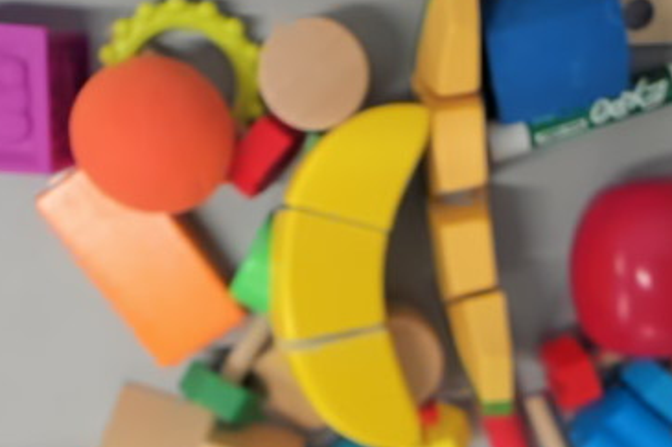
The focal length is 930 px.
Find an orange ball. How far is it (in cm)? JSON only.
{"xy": [151, 133], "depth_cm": 34.3}
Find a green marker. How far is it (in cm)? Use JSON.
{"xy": [639, 96], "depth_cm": 39.5}
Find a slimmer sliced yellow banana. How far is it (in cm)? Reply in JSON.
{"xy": [464, 184], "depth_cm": 37.3}
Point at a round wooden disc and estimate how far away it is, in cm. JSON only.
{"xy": [313, 70], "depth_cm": 36.1}
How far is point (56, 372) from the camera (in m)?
0.433
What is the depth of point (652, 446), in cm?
41.6
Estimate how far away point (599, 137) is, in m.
0.415
